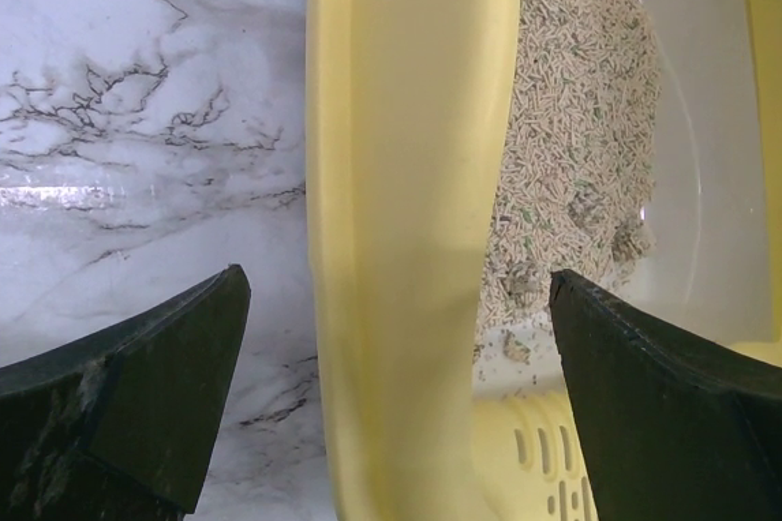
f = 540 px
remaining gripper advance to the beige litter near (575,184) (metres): 0.14
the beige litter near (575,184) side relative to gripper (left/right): right
